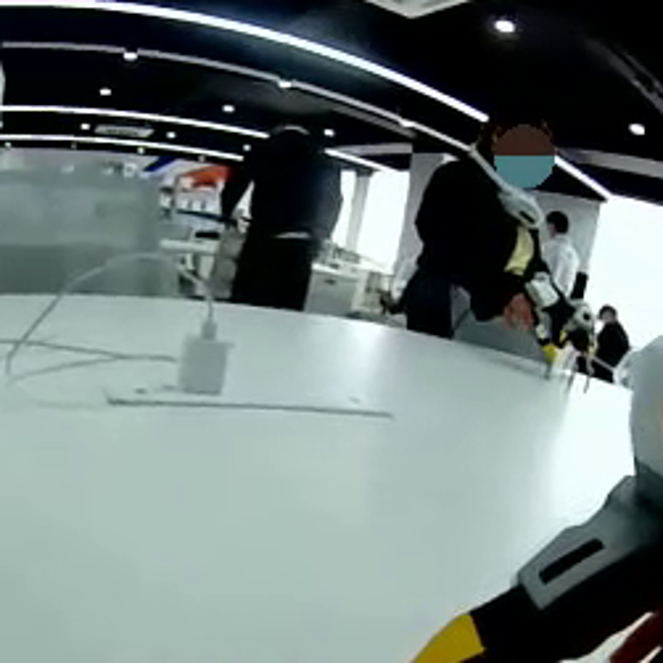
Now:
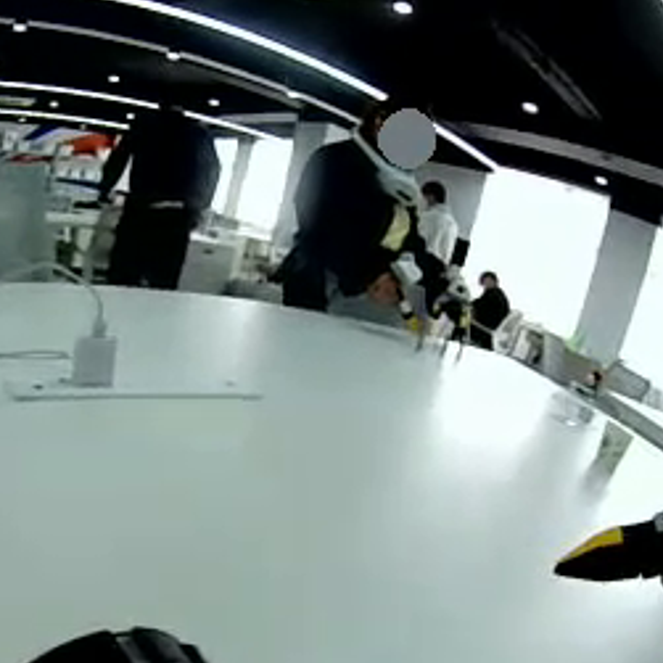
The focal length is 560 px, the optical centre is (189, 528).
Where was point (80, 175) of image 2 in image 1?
[201, 208]
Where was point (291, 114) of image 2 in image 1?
[406, 144]
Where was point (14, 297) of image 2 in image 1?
[122, 302]
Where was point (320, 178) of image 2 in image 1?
[437, 193]
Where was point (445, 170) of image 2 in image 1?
[560, 199]
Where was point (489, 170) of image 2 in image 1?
[603, 199]
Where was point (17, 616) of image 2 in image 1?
[72, 645]
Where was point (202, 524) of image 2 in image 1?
[317, 548]
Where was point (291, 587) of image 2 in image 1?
[422, 630]
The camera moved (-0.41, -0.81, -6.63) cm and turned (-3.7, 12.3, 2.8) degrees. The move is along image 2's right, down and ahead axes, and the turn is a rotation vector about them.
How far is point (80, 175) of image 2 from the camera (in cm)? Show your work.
Match in image 1: (201, 208)
Lens distortion: too large to triangulate
Depth by eye ≈ 512.0 cm
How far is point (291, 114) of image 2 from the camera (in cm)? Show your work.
Match in image 1: (406, 144)
Lens distortion: too large to triangulate
Depth by eye ≈ 527.5 cm
